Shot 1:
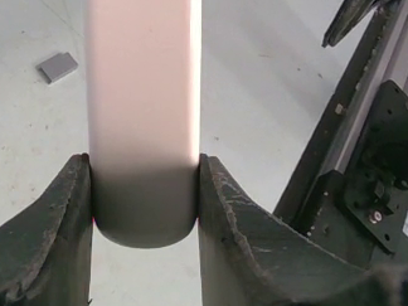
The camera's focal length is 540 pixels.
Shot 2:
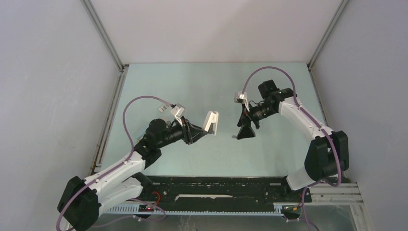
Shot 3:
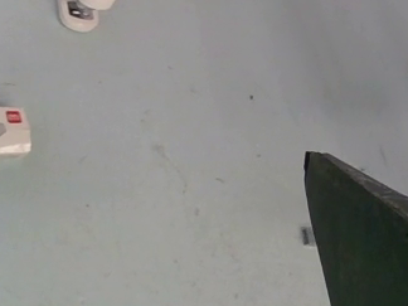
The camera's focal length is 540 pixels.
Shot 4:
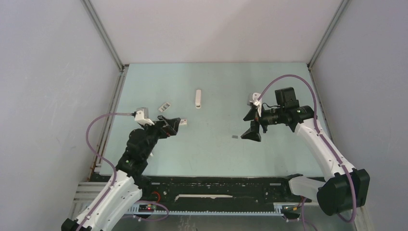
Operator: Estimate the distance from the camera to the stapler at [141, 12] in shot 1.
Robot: 0.119 metres
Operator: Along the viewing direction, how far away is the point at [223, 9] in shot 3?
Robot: 0.506 metres
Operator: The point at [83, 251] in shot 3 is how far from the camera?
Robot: 0.328 metres
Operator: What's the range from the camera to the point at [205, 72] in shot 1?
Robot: 0.449 metres
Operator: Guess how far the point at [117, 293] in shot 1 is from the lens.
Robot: 0.329 metres
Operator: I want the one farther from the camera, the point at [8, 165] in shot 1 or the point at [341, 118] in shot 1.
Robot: the point at [341, 118] in shot 1
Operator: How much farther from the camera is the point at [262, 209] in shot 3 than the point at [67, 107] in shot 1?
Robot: 0.081 metres
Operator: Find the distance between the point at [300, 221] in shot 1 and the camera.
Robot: 0.457 metres
